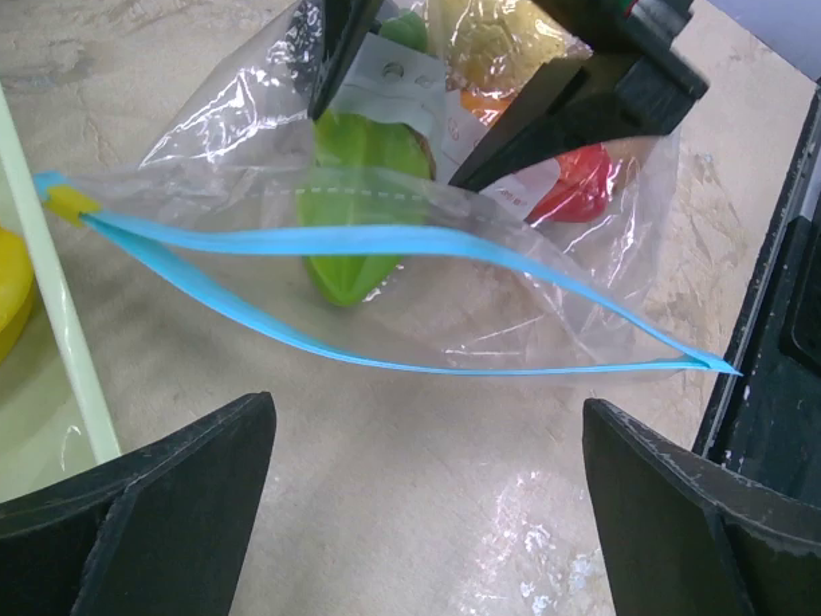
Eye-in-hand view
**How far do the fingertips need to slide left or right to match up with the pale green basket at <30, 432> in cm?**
Left 13.9 cm.

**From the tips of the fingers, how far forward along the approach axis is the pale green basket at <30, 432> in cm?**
Roughly 2.1 cm.

